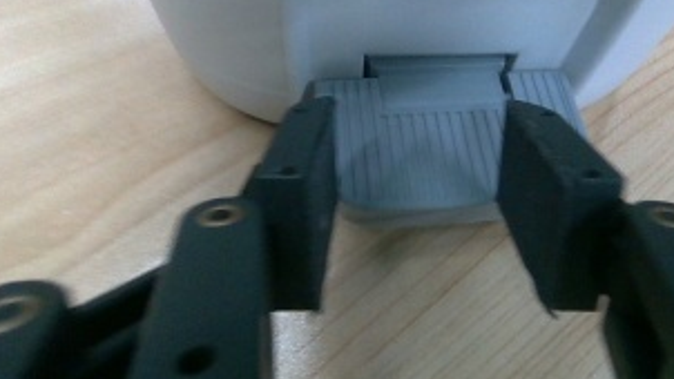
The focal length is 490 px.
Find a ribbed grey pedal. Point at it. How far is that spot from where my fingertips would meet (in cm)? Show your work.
Where the fingertips would meet: pixel (409, 126), depth ≈ 10.8 cm
Ribbed grey pedal: pixel (418, 117), depth ≈ 10.9 cm
Forward = object depth − fingertip depth = 10.9 − 10.8 = 0.1 cm
Right of the fingertips ≈ 0.2 cm
Down from the fingertips ≈ -0.2 cm
Straight-line distance = √(forward² + right² + down²) = √(0.1² + 0.2² + (-0.2)²) = 0.3 cm
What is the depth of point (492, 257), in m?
0.130
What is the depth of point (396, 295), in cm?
12.3
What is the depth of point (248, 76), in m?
0.123
